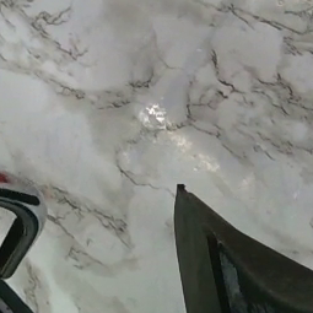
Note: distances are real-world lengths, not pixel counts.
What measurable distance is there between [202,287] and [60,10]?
0.874 ft

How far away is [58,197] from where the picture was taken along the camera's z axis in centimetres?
35.2

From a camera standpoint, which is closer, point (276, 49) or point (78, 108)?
point (276, 49)

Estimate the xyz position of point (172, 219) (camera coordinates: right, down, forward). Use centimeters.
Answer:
(1.0, 4.0, 31.5)

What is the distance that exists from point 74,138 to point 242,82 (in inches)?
4.89

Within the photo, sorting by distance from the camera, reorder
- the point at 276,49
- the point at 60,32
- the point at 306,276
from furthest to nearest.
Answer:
the point at 60,32, the point at 276,49, the point at 306,276

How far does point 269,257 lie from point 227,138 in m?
0.199

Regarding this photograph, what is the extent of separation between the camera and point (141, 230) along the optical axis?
326 millimetres

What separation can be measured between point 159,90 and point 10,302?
0.222 m

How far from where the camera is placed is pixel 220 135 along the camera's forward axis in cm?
29.3

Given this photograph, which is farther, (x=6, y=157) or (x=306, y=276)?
(x=6, y=157)

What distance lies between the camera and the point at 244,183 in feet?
0.955

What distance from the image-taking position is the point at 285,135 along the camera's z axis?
277 mm

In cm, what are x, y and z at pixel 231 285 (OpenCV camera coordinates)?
(1.2, 2.2, 8.4)

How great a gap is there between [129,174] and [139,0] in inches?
4.45

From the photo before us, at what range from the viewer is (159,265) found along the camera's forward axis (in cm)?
32.4

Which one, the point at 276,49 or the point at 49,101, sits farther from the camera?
the point at 49,101

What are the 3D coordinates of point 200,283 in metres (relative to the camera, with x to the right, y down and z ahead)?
(0.010, 0.028, 0.110)

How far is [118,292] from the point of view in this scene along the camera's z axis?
341 millimetres

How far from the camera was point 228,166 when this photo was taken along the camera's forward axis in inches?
11.56

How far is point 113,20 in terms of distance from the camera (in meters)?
0.312

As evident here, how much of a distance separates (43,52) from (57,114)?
0.152ft

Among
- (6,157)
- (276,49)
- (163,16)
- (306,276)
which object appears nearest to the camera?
(306,276)
